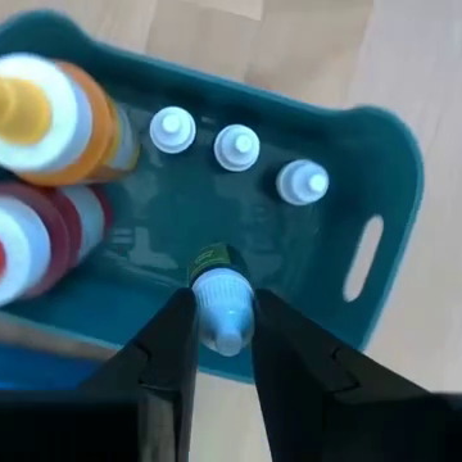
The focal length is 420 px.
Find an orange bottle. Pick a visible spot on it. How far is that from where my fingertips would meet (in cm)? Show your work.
Where the fingertips would meet: at (220, 307), depth ≈ 11.0 cm
Orange bottle: at (51, 128), depth ≈ 9.8 cm
Forward = object depth - fingertip depth = 9.8 - 11.0 = -1.2 cm
Right of the fingertips ≈ -4.1 cm
Down from the fingertips ≈ -4.4 cm
Total distance = sqrt(forward^2 + right^2 + down^2) = sqrt((-1.2)^2 + (-4.1)^2 + (-4.4)^2) = 6.1 cm
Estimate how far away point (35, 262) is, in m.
0.110
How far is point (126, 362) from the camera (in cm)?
6.7
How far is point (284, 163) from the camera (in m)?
0.193
